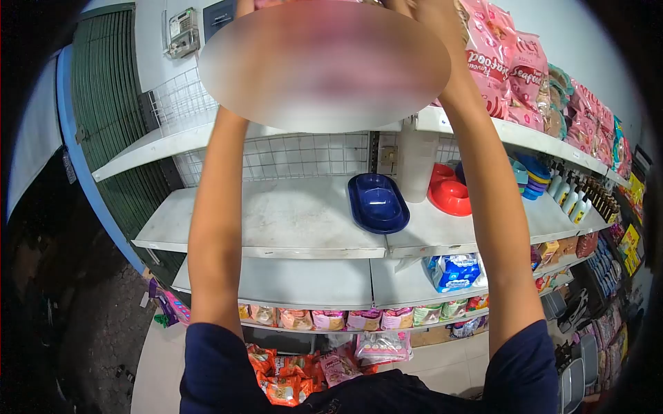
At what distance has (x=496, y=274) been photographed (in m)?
0.204

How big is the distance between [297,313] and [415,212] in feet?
2.021

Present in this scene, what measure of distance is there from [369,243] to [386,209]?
0.109 m

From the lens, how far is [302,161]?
29.45 inches

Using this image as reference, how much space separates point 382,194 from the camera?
22.06 inches

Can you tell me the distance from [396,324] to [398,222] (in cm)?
54.6

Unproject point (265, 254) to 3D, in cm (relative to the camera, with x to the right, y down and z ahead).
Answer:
(-15.9, 8.4, 47.1)

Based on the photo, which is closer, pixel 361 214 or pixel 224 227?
pixel 224 227

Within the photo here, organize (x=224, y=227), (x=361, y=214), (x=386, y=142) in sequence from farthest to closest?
(x=386, y=142) → (x=361, y=214) → (x=224, y=227)

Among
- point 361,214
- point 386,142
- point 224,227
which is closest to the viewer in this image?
point 224,227

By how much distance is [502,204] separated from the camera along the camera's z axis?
0.164 m

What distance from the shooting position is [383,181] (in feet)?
2.047

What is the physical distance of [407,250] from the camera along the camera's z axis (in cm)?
46.0

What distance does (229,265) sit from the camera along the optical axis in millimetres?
224

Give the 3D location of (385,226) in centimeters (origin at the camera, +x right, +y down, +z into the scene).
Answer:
(12.7, 2.1, 51.5)

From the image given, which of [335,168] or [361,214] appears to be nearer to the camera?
[361,214]

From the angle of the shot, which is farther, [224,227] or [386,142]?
[386,142]

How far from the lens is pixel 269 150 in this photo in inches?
28.30

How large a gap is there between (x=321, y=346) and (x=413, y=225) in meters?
1.115

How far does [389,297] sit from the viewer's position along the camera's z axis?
2.243 ft

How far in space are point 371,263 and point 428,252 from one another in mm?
367

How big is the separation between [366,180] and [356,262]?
323 mm

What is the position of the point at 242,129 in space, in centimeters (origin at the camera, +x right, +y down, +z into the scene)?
(-9.1, -8.9, 18.4)
